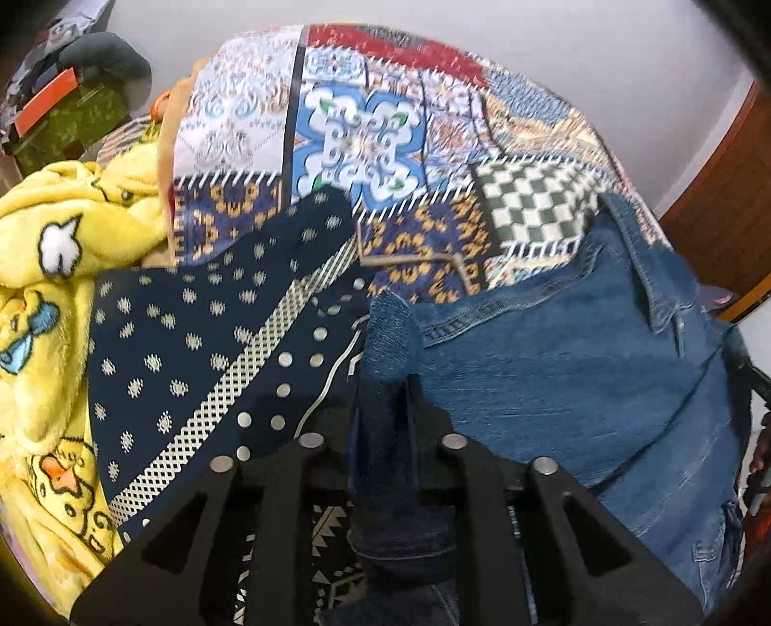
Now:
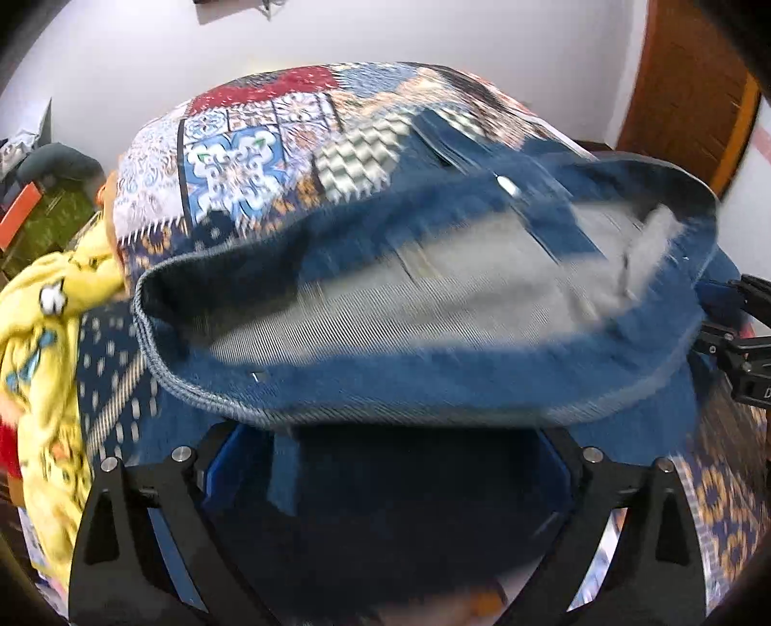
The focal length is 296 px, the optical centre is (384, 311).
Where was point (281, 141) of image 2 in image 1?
[425, 126]
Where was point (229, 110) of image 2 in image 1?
[366, 59]
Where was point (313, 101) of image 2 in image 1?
[463, 94]
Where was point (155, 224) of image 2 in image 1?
[238, 174]
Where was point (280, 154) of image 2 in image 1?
[419, 141]
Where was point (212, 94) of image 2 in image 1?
[338, 31]
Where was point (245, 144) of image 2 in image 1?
[382, 112]
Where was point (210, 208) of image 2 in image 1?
[320, 178]
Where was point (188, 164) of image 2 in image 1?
[303, 107]
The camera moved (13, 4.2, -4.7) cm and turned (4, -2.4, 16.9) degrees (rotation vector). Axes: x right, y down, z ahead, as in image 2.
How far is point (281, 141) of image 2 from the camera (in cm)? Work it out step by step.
In image 1: (425, 126)
Lens distortion: too large to triangulate
Estimated depth: about 31.5 cm
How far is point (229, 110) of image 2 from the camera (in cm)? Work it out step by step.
In image 1: (366, 59)
Lens distortion: too large to triangulate
Estimated depth: about 29.6 cm
